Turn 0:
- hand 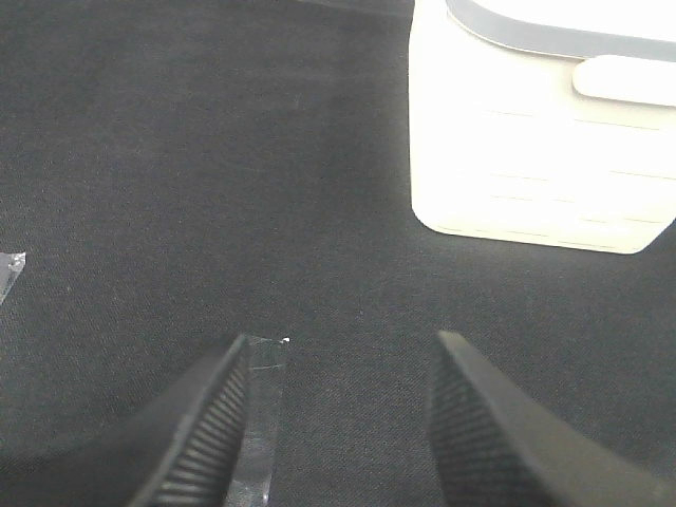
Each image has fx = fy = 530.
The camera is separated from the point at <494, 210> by 43 centimeters.
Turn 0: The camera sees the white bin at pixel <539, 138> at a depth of 36 centimeters.
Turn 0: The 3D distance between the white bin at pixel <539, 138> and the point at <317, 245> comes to 19 centimeters.
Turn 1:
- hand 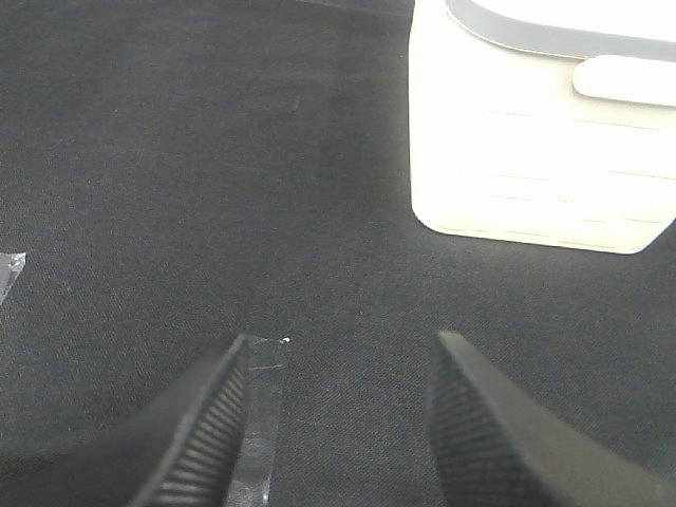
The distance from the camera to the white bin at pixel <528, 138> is 36 centimeters.
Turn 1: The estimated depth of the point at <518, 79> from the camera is 33 centimeters.
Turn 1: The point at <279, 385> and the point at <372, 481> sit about 9 centimeters from each other.
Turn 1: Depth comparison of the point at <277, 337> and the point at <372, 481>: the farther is the point at <277, 337>.
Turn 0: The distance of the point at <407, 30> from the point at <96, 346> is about 51 centimeters.
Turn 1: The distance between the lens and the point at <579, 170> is 38 centimeters.
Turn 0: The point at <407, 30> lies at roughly 66 centimeters from the camera.
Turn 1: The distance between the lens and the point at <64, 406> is 34 centimeters.
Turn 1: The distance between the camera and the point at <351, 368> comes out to 38 centimeters.
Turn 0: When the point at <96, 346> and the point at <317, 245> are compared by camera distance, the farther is the point at <317, 245>.
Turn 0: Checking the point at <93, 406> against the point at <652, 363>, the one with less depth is the point at <93, 406>.
